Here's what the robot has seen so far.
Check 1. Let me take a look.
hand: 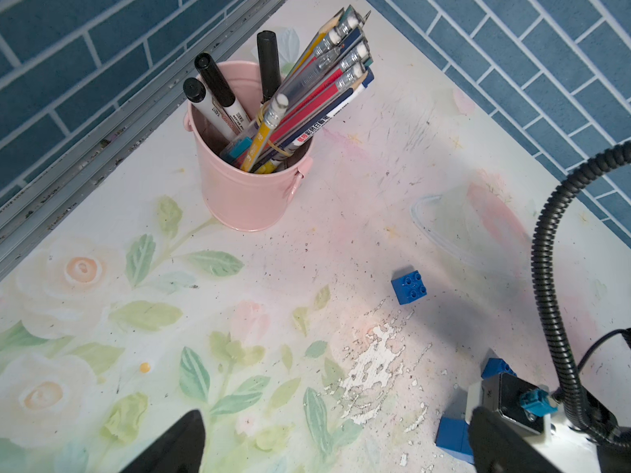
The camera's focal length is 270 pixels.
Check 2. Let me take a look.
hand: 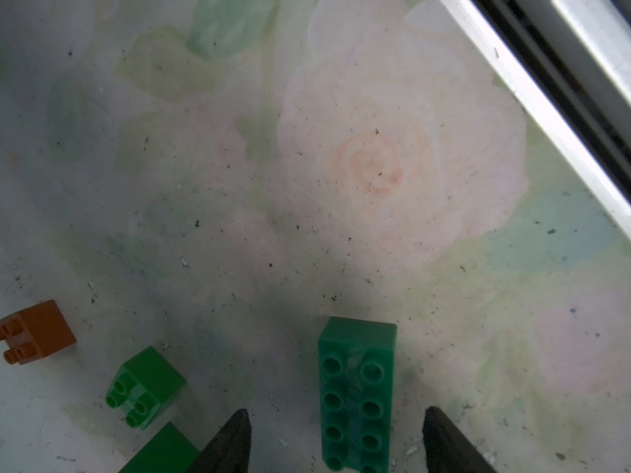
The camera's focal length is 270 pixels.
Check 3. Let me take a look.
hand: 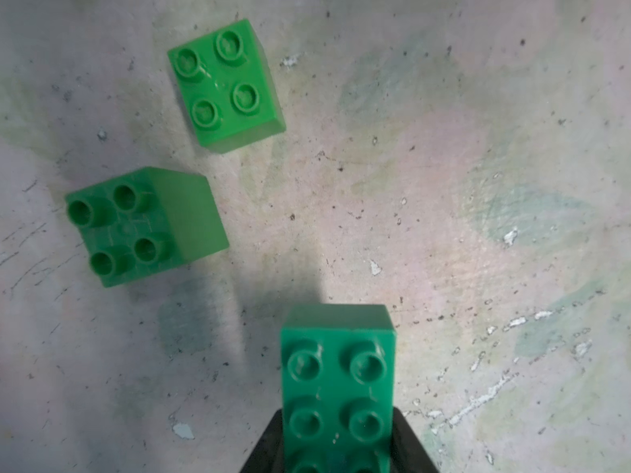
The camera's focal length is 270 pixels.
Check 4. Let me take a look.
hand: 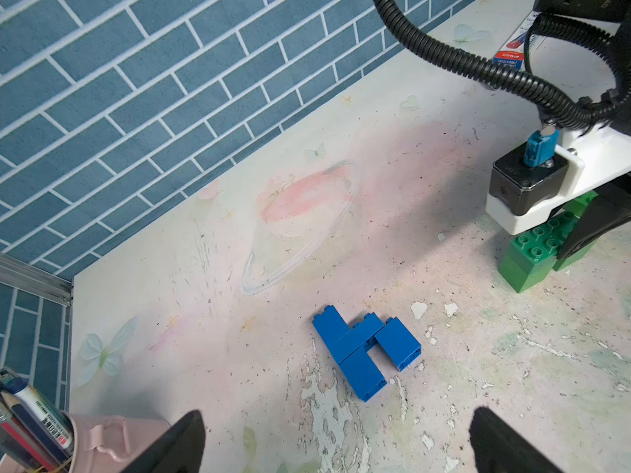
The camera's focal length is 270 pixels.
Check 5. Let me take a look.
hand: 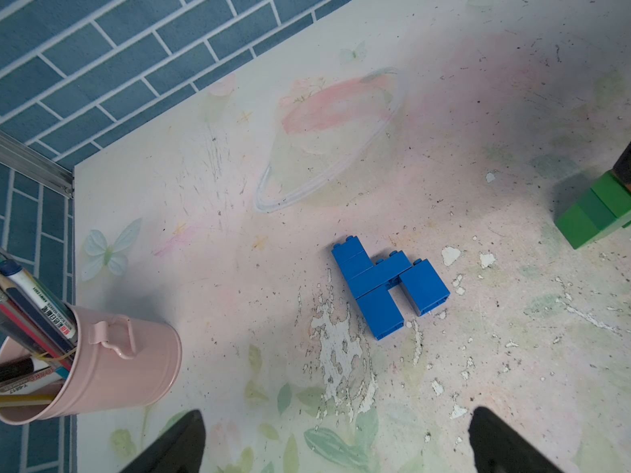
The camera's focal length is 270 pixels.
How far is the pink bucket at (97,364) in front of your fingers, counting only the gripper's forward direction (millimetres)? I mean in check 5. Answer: 111 mm
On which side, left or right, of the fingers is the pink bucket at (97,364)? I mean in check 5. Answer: Left
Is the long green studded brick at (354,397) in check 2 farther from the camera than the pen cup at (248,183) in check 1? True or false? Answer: False
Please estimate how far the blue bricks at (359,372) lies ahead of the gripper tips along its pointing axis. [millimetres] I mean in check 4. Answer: 135 mm
